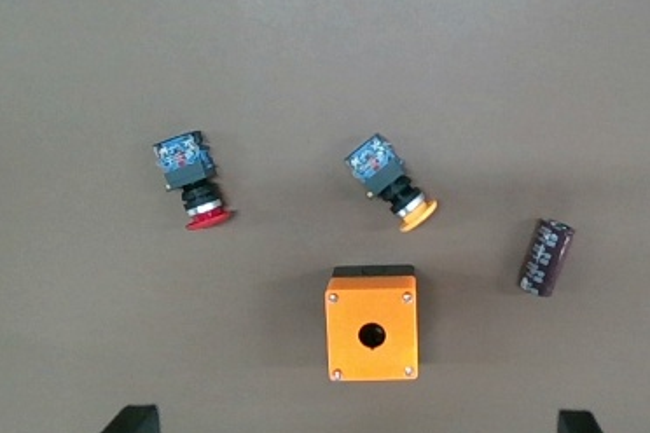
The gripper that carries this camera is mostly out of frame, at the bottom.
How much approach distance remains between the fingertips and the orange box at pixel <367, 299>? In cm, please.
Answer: 36.8cm
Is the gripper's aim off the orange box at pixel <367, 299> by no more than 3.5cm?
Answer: No
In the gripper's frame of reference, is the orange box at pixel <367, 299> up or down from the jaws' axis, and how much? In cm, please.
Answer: Down 7.7cm
